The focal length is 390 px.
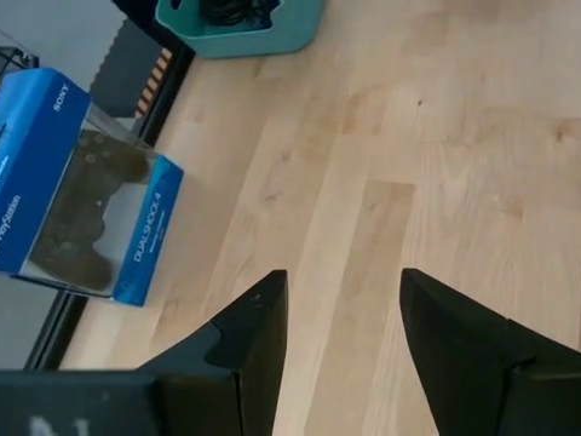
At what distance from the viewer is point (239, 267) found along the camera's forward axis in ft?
1.34

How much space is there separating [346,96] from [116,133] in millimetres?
246

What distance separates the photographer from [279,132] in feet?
1.49

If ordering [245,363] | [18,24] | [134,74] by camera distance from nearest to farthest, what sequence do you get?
[245,363] → [134,74] → [18,24]

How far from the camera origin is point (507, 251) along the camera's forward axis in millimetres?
313

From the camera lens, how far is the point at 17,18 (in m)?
3.04

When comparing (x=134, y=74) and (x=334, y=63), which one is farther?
(x=134, y=74)

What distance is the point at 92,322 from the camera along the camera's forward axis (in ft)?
1.49

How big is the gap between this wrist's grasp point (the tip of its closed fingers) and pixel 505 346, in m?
0.05

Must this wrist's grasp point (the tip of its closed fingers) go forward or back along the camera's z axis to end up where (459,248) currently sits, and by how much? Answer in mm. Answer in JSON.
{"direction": "forward", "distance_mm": 220}

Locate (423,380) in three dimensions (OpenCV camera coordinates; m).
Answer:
(0.030, 0.037, 0.088)

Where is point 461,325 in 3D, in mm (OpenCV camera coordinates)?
(31, 20, 70)

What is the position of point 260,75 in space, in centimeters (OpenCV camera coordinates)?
(-3.7, -18.0, 49.8)

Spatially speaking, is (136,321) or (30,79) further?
(136,321)

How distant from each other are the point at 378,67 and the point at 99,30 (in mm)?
2647

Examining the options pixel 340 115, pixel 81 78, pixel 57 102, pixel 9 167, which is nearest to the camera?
pixel 9 167

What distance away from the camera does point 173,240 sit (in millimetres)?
454

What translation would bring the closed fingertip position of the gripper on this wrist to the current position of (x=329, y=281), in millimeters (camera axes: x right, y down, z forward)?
(22, 39, 255)

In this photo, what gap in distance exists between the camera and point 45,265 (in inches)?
13.24

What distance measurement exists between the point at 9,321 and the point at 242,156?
7.324 feet

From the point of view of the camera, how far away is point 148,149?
441mm

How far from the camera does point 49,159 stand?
0.33 meters

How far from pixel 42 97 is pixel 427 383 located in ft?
1.18

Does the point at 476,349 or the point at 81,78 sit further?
the point at 81,78

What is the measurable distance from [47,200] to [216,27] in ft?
1.12

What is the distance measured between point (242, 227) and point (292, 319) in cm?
11.6

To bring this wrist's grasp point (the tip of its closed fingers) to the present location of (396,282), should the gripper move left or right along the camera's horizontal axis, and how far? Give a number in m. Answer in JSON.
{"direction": "right", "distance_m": 0.078}
